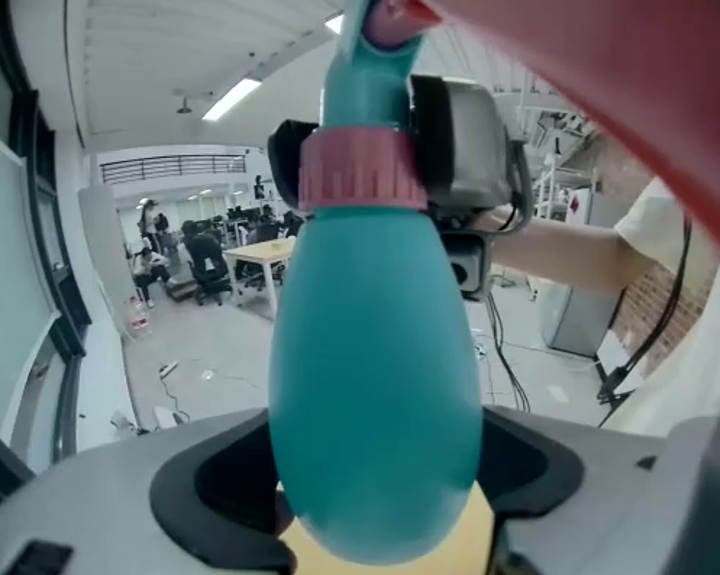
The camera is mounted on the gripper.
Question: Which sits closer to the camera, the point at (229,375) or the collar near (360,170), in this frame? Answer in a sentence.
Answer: Of the point at (229,375) and the collar near (360,170), the lower depth value goes to the collar near (360,170).

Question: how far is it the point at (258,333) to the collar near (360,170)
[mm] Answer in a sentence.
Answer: Going straight from the point at (258,333) to the collar near (360,170) covers 2479 mm.

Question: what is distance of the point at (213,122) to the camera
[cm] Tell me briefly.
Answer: The depth of the point at (213,122) is 284.1 cm.

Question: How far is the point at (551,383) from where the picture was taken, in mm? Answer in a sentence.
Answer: Along the camera's viewing axis, the point at (551,383) is 1340 mm out.

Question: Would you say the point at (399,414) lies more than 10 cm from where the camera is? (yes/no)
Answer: no

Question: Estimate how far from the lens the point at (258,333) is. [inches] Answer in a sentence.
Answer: In camera coordinates, the point at (258,333) has a depth of 87.6 in.

